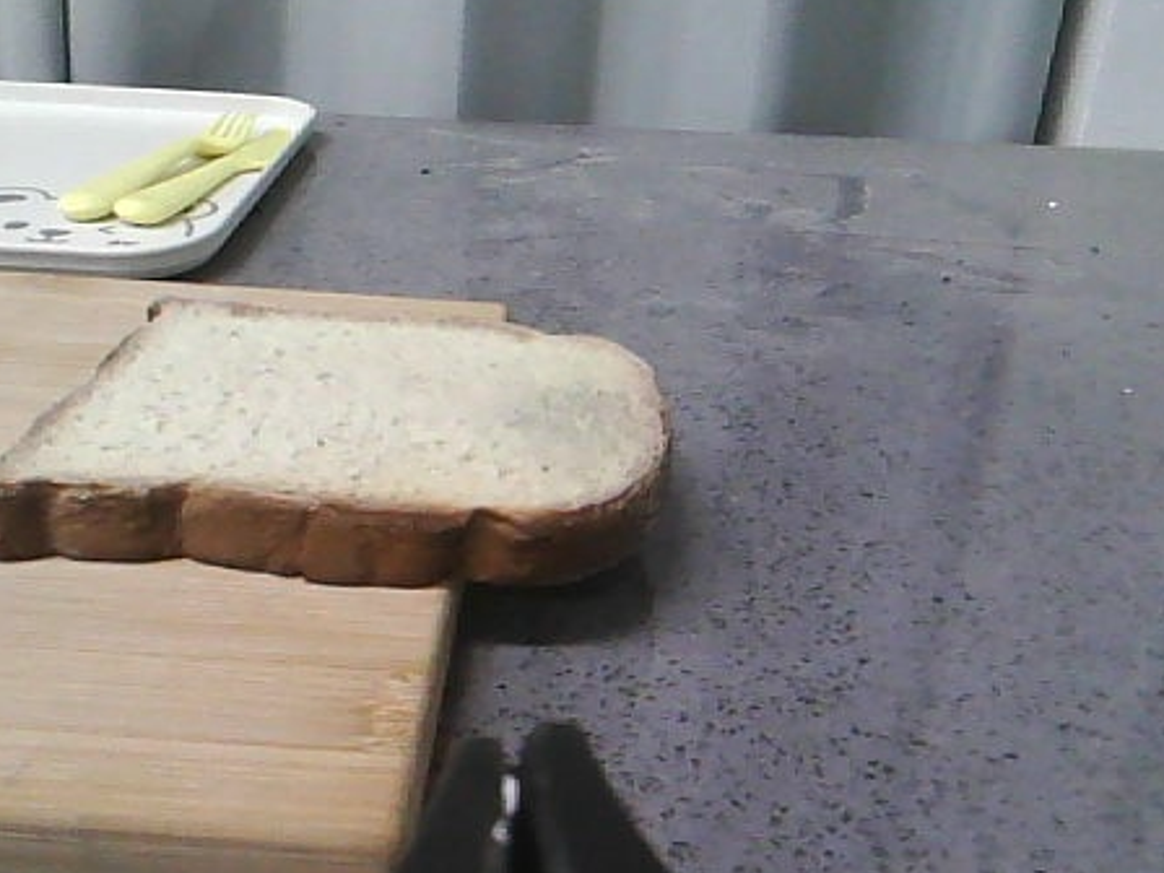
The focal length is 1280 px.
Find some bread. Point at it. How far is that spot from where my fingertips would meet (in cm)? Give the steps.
Where the fingertips would meet: pixel (538, 830), depth ≈ 11.7 cm
Bread: pixel (333, 437), depth ≈ 28.4 cm
Forward = object depth - fingertip depth = 28.4 - 11.7 = 16.7 cm
Right of the fingertips ≈ -4.1 cm
Down from the fingertips ≈ -4.1 cm
Total distance = √(forward² + right² + down²) = √(16.7² + (-4.1)² + (-4.1)²) = 17.7 cm
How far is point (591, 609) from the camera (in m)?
0.287
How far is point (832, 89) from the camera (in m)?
0.722
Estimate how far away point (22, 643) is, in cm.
23.8
